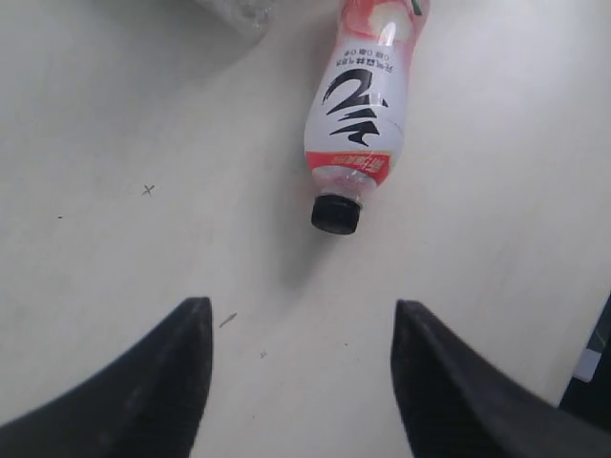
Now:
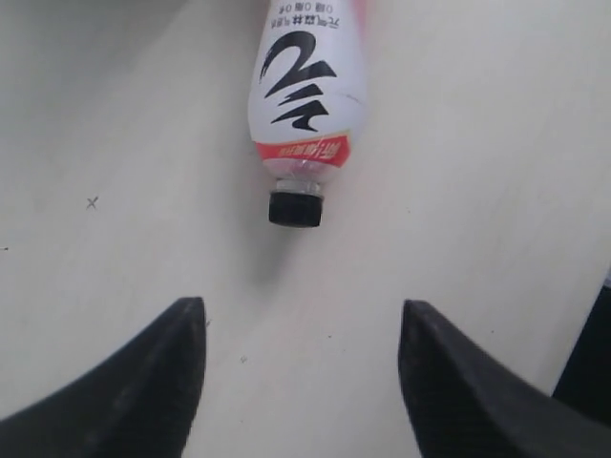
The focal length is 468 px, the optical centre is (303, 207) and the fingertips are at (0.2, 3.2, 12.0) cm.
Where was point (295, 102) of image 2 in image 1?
[353, 119]
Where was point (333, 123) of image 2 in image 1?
[381, 143]
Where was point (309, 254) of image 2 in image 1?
[337, 264]
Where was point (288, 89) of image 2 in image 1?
[348, 109]
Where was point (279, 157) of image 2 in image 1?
[331, 165]
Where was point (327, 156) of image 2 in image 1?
[372, 169]
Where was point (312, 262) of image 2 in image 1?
[338, 273]
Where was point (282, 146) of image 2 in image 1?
[335, 155]
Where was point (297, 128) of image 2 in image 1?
[351, 140]
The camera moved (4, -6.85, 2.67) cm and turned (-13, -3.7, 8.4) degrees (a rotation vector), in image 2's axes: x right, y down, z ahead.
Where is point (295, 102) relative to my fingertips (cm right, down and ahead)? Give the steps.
Match in image 1: (353, 119)
Lens distortion: small
With the camera's turn undone = (353, 119) rotated by (13, 3.7, -8.4) degrees = (366, -8)
Shift in y = -8 - 102 = -110 px
Pixels from centre = -8 - 207 = -215 px
Depth = (focal length · move down - pixels from centre · move ahead) / shift = (468 · (-6.85) - (-215) · 2.67) / (-110) = (-3205.8 - (-574.05)) / (-110) = -2631.75 / (-110) = 23.9 cm
Right of the camera = (x - centre x) · depth / focal length = (295 - 303) · 23.9 / 468 = -0.4 cm
Down from the camera = (y - centre y) · depth / focal length = (102 - 207) · 23.9 / 468 = -5.4 cm
Offset = (right, down, depth) - fingertips = (-0.4, -5.4, 23.9) - (0.2, 3.2, 12.0) = (-0.6, -8.6, 11.9) cm
Would the fingertips close on that exact spot? no
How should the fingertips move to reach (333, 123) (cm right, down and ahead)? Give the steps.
Match in image 1: (381, 143)
Lens distortion: small
With the camera's turn undone = (381, 143) rotated by (13, 3.7, -8.4) degrees = (399, 14)
Shift in y = 14 - 123 = -109 px
Pixels from centre = 14 - 207 = -193 px
Depth = (focal length · move down - pixels from centre · move ahead) / shift = (468 · (-6.85) - (-193) · 2.67) / (-109) = (-3205.8 - (-515.31)) / (-109) = -2690.49 / (-109) = 24.7 cm
Right of the camera = (x - centre x) · depth / focal length = (333 - 303) · 24.7 / 468 = 1.6 cm
Down from the camera = (y - centre y) · depth / focal length = (123 - 207) · 24.7 / 468 = -4.4 cm
Offset = (right, down, depth) - fingertips = (1.6, -4.4, 24.7) - (0.2, 3.2, 12.0) = (1.4, -7.6, 12.7) cm
Would the fingertips close on that exact spot? no
